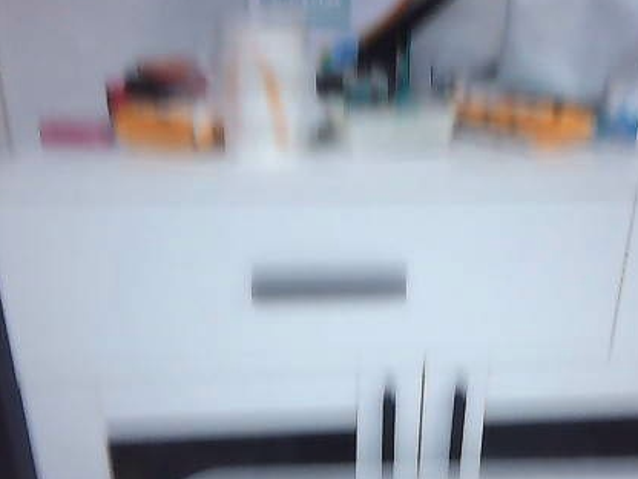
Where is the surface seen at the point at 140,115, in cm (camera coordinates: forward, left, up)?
(71.0, 17.4, 12.0)

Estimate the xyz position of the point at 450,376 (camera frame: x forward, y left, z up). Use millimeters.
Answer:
(722, -139, -145)

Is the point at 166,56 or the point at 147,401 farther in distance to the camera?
the point at 166,56

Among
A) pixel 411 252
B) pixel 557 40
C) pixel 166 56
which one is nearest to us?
pixel 411 252

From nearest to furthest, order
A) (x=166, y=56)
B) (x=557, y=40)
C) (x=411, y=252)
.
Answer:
1. (x=411, y=252)
2. (x=557, y=40)
3. (x=166, y=56)

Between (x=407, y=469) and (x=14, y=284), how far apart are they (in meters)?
0.443

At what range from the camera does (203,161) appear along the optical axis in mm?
693

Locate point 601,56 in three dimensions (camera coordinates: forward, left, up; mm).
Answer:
(902, -371, 240)

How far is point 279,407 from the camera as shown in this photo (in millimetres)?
729

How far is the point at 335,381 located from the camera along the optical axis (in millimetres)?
719

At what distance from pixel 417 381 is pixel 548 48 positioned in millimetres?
488

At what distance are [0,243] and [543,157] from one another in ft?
1.738

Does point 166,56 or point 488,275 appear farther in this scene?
point 166,56

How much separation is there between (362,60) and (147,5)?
0.490 m

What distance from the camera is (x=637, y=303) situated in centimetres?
69.8

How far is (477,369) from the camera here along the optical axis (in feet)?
2.360

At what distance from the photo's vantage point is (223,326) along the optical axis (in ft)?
2.276

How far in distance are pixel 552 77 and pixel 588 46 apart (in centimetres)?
5.7

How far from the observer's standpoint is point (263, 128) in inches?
27.49

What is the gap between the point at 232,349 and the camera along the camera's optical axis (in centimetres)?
70.3

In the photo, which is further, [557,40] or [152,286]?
[557,40]

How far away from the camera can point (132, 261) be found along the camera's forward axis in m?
0.668

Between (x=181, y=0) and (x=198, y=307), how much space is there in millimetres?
741
